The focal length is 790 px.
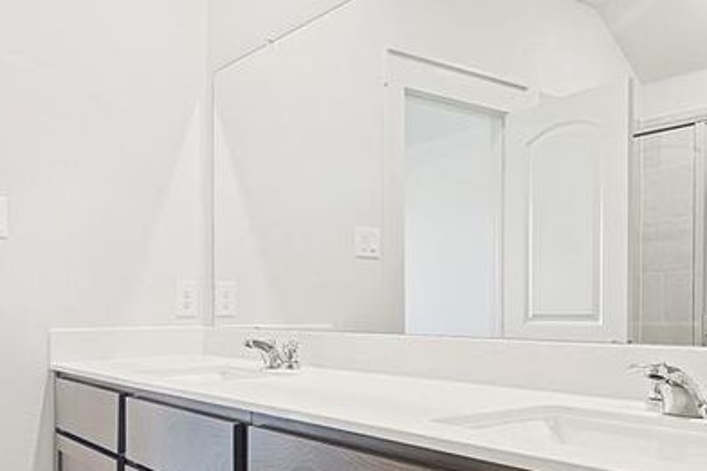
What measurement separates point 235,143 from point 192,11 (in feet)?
1.63

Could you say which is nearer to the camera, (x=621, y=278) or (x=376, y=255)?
(x=621, y=278)

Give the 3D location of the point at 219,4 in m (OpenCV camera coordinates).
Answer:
(-0.45, -0.75, 2.68)

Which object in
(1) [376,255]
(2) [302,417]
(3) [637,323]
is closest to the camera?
(2) [302,417]

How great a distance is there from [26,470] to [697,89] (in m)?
1.97

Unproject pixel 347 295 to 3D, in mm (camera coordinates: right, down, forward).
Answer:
(-20, 166, 2139)

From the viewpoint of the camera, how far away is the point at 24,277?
226cm

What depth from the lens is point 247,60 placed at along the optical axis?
8.25ft

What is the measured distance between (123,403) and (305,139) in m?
0.93

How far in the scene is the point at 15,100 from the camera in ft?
7.52

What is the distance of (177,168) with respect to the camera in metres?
2.62

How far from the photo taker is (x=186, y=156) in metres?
2.65

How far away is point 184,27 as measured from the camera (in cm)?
269

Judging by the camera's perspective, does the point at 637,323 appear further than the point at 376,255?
No

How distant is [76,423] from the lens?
2078 mm

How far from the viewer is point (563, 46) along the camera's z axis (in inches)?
64.7

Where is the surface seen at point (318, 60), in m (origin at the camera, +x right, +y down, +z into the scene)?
(-0.10, -0.48, 2.26)

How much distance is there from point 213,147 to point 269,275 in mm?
526

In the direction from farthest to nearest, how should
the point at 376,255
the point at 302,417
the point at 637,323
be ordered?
the point at 376,255, the point at 637,323, the point at 302,417

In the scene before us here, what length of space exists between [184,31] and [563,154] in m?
1.54

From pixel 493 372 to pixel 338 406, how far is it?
1.63 feet

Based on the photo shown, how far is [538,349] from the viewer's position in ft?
5.20

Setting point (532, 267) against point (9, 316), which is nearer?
point (532, 267)
